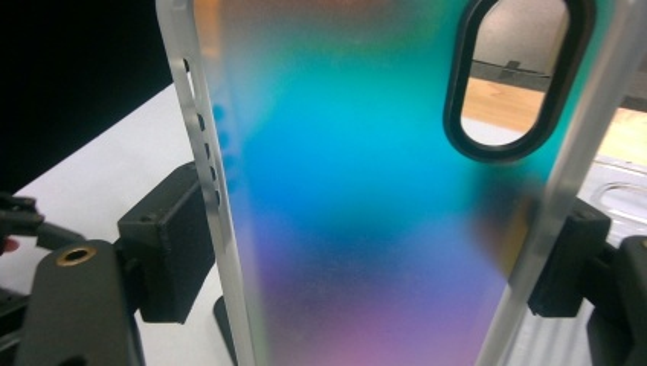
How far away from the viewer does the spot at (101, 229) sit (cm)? 37.8 cm
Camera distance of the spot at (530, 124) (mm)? 375 mm
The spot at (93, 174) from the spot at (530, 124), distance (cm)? 55.5 cm
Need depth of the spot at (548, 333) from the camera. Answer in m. 0.224 m
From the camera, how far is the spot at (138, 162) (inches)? 17.5 in
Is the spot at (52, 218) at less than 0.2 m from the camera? no
